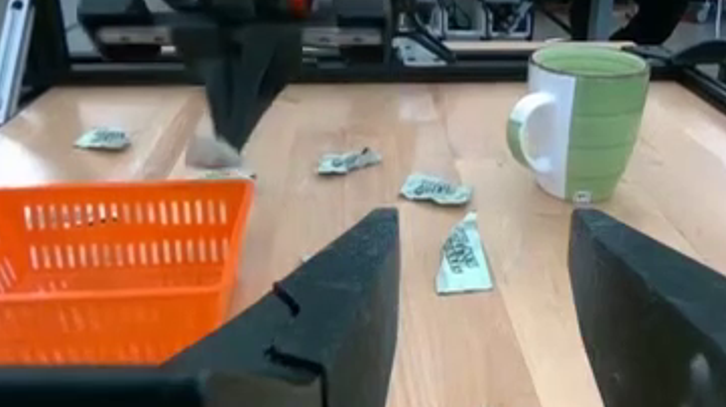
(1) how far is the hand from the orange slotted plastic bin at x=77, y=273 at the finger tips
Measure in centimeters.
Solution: Approximately 35.8 cm
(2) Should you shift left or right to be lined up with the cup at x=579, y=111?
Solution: Right
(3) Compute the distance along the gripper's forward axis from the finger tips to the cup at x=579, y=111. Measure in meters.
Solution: Approximately 0.333 m
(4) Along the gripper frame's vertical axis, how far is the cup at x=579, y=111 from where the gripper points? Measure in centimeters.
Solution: Down by 9.5 cm
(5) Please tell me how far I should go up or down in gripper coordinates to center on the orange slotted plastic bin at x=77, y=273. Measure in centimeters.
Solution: Down by 16.3 cm
